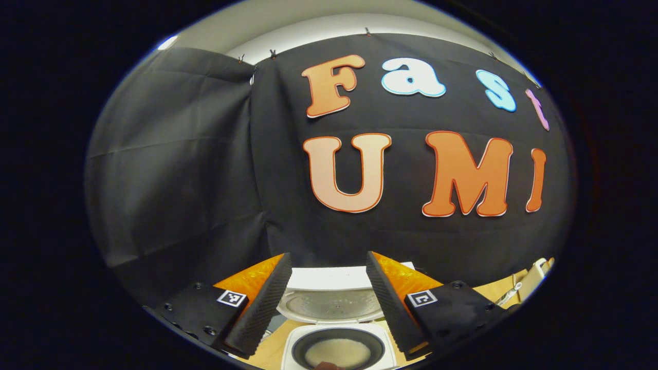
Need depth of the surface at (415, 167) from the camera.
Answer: 46.7 cm
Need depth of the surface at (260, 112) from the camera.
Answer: 70.8 cm
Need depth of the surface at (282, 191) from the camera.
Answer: 75.5 cm
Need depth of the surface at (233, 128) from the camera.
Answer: 63.2 cm
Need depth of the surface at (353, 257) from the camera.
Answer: 62.6 cm
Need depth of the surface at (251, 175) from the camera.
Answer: 74.5 cm
